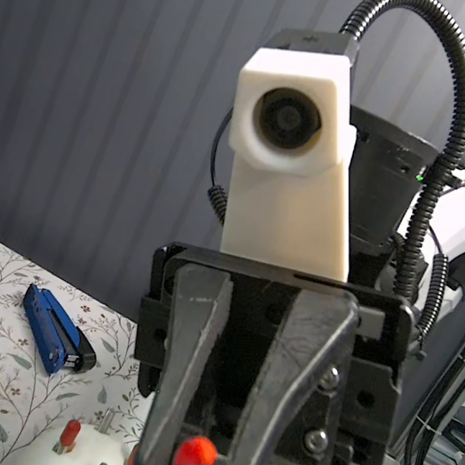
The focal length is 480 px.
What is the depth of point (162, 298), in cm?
19.7
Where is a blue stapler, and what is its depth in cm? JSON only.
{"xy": [65, 350], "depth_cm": 63.4}
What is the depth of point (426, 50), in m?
0.70
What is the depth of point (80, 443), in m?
0.38
